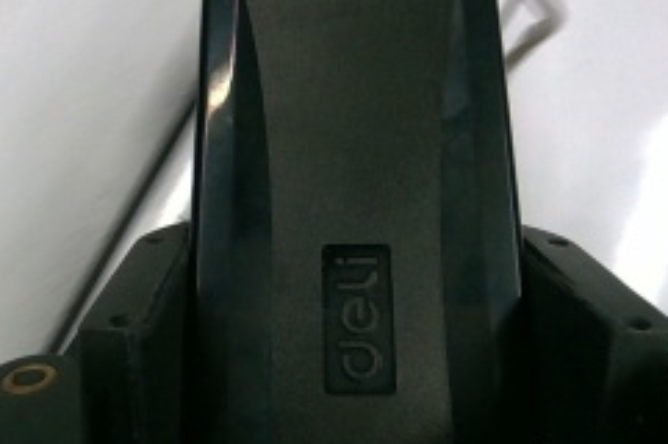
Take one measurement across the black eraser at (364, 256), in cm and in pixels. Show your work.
Real size ≈ 4.2 cm
Edge pixels: (198, 256), (516, 256)
Size in the image = 516 − 198 = 318 px
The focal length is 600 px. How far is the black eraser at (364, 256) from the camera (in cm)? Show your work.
Distance = focal length × real size ÷ size in the image = 600 × 4.2 ÷ 318 = 7.9 cm
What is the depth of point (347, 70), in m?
0.085
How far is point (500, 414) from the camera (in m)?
0.073
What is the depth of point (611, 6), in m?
0.131
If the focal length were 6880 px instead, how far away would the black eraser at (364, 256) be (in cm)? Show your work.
Distance = focal length × real size ÷ size in the image = 6880 × 4.2 ÷ 318 = 90.9 cm
